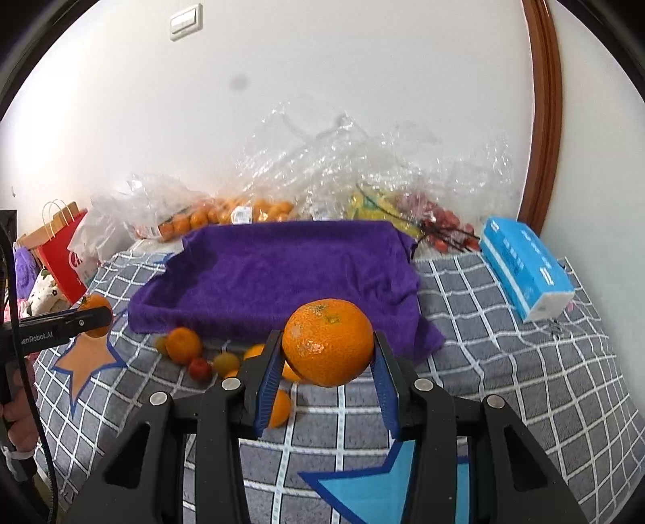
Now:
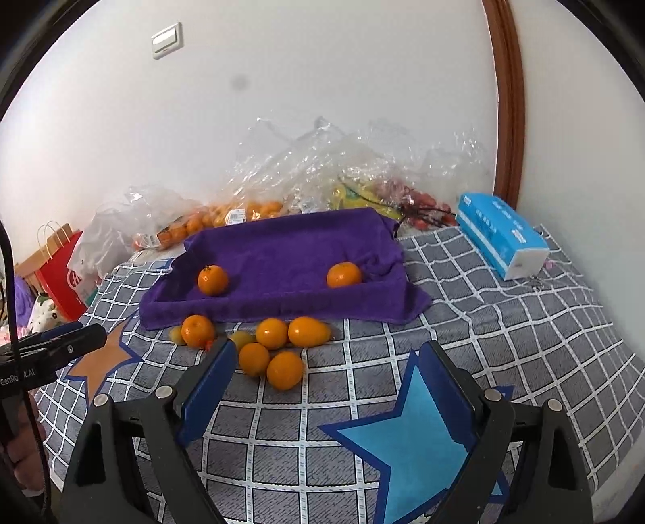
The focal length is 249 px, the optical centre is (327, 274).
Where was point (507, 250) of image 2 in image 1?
[532, 291]
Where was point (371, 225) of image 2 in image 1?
[387, 242]
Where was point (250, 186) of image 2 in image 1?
[260, 183]
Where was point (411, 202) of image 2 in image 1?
[433, 220]
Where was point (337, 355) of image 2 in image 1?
[330, 397]
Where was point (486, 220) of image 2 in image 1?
[513, 252]
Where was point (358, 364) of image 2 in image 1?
[352, 409]
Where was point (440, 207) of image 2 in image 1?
[463, 228]
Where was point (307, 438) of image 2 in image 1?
[285, 484]
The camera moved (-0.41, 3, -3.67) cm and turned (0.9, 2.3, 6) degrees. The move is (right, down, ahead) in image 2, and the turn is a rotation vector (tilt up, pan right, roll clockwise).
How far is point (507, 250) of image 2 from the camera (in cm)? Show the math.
Same point in image 1: (532, 291)
Lens distortion: too large to triangulate
Estimated depth ≈ 26.3 cm
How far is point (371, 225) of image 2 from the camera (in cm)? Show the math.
Same point in image 1: (387, 242)
Lens distortion: small
Without the rotation = (387, 242) rotated by (-0.9, -2.3, -6) degrees = (373, 241)
Shift in y = 241 - 225 = 16 px
Pixels from centre = 241 - 274 = -33 px
Depth = (focal length * move down - pixels from centre * move ahead) / shift = (249 * 3 - (-33) * (-3.67)) / 16 = (747 - 121.11) / 16 = 625.89 / 16 = 39.1 cm
